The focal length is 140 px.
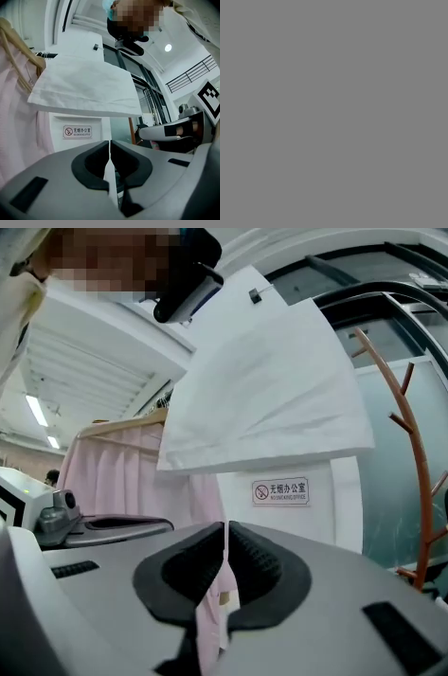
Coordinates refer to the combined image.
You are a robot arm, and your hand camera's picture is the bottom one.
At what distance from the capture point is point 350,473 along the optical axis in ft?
1.281

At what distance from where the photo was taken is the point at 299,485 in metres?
0.520

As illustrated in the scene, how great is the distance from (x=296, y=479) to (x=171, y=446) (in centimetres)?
47.8

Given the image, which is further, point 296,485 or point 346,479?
point 296,485

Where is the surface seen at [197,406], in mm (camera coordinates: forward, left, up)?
(298, 57, 98)

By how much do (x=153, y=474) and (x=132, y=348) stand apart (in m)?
1.303

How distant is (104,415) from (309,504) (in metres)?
3.511

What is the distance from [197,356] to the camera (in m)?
1.280

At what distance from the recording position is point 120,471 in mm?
305

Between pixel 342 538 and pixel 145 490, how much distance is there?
645 millimetres

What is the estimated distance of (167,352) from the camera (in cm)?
115.8

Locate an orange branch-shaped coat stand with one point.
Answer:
(422,474)

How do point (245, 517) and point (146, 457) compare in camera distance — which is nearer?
point (146, 457)

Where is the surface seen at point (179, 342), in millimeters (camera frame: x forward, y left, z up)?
(1257, 470, 1151)

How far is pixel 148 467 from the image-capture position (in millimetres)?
372

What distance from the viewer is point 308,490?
495mm

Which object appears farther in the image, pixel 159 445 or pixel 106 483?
pixel 159 445

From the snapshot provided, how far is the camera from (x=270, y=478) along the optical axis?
0.603 meters
